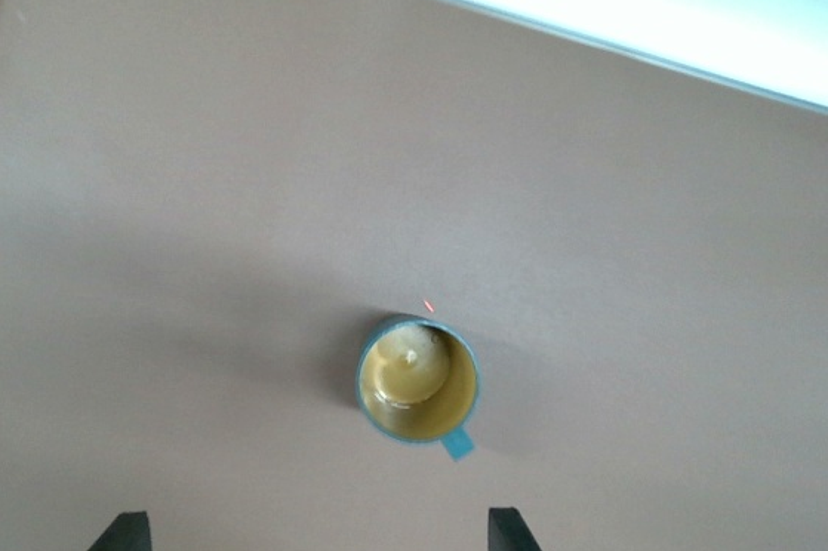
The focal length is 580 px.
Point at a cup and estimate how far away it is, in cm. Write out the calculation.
Pixel: (418, 368)
Opposite edges: (403, 441), (442, 324)
Size in the image = sqrt((442 - 403)^2 + (441 - 324)^2) = 123 px
Real size: about 9.5 cm
Distance = focal length * real size / size in the image = 580 * 9.5 / 123 = 44.8 cm
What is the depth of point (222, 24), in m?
0.457
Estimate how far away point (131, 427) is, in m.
0.469
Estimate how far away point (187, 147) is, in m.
0.461
